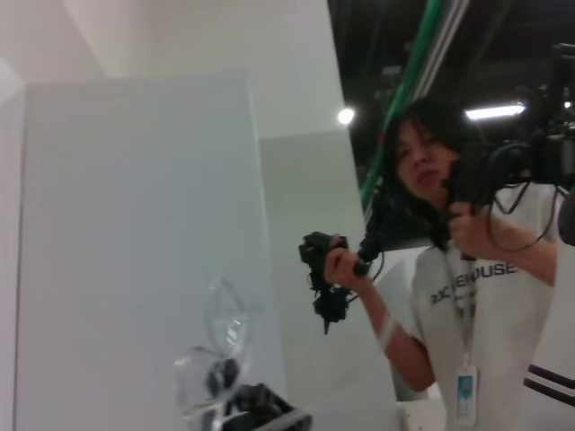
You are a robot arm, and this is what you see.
**Question:** Guess how far pixel x=443, y=13 is from the lens. No need to be exact.
**Answer:** I'd estimate 4.7 metres.

**Question:** depth of pixel x=296, y=398
No need to be exact.
**Answer:** About 1.8 metres from the camera.

**Question:** Checking: how far is pixel x=517, y=302 from pixel x=443, y=13? No need to be exact.
**Answer:** Roughly 4.2 metres in a straight line.

**Question:** Tell me: pixel x=298, y=43 or pixel x=535, y=19, which is nearer the camera?
**Answer:** Pixel x=298, y=43 is nearer the lens.

**Question:** Quick one: pixel x=517, y=302 nearer the lens than pixel x=301, y=373? (Y/N)
**Answer:** Y

**Question:** Estimate the distance that separates pixel x=301, y=373 and pixel x=298, y=43. No need to be exact.
**Answer:** Roughly 1.4 metres.

**Question:** Does pixel x=181, y=391 fall at a range of less than 0.58 metres from the camera? (Y/N)
**Answer:** N

